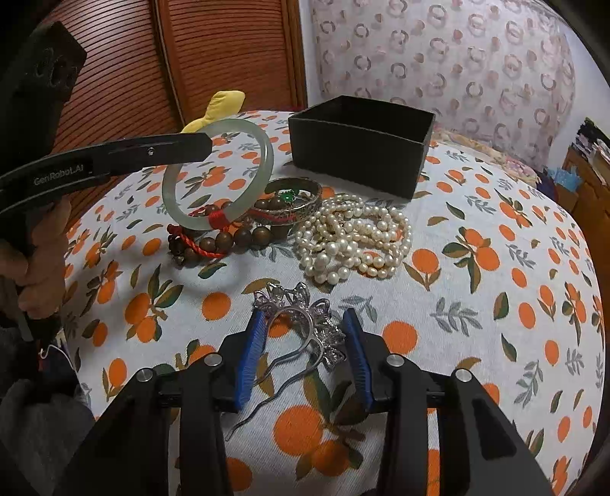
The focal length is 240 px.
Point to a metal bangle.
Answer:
(293,202)

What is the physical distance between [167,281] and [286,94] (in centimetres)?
130.4

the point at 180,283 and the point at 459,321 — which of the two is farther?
the point at 180,283

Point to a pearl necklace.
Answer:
[354, 240]

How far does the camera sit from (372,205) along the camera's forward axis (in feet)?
0.624

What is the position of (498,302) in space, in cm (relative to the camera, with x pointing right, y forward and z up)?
(13.7, 12.1, -3.2)

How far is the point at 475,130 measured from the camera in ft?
4.353

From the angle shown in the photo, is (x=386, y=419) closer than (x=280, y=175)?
Yes

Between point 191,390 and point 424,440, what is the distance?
71 mm

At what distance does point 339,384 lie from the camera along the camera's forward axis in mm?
106

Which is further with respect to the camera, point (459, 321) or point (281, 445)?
point (459, 321)

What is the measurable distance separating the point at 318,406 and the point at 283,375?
0.081 feet

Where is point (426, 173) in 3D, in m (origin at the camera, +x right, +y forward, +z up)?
(0.136, 0.222, 0.093)

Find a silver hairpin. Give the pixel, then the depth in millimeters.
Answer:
(305, 324), 129 millimeters

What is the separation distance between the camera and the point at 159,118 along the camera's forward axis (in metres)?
0.634

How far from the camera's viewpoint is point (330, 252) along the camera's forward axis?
0.133m

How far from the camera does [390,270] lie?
14.2cm

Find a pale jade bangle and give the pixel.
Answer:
(217, 171)

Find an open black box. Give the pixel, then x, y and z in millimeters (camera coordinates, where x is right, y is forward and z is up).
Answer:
[362, 145], at (50, 177, 95)

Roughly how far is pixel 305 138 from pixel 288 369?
0.193 m

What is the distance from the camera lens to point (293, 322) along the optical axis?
132mm

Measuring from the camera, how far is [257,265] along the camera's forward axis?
0.160 metres
